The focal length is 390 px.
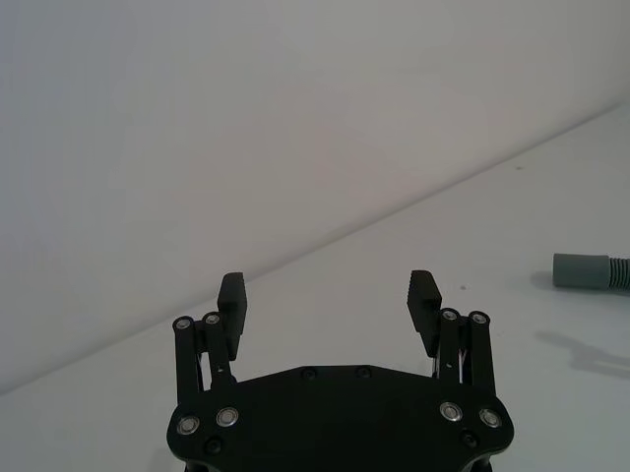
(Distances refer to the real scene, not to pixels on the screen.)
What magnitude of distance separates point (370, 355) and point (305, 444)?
0.715ft

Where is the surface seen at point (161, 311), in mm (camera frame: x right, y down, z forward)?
(-156, 75, 396)

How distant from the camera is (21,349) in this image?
33.5 centimetres

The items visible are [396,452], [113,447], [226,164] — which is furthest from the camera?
[226,164]

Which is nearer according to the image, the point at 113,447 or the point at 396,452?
the point at 396,452

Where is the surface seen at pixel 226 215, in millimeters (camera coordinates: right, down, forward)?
(-87, -22, 386)

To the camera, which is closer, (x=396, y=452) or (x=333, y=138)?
(x=396, y=452)

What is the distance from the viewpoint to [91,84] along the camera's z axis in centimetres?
28.8

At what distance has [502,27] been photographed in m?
0.500

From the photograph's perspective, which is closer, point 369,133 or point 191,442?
point 191,442

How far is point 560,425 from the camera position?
0.750ft

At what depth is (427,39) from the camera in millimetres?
432

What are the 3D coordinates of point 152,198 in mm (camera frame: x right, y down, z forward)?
(-144, -35, 344)

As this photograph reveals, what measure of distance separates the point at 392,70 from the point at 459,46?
0.113 metres

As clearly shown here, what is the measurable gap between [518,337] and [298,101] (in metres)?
0.281

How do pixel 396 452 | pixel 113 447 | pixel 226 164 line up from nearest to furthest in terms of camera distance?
pixel 396 452 → pixel 113 447 → pixel 226 164

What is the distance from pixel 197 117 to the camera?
0.335m

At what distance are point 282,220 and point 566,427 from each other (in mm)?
298

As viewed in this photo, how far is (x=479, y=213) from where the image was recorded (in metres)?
0.455

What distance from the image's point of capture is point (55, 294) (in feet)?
1.101

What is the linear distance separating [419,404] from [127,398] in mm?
271

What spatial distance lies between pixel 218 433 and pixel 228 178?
0.300 metres

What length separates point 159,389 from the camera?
301mm
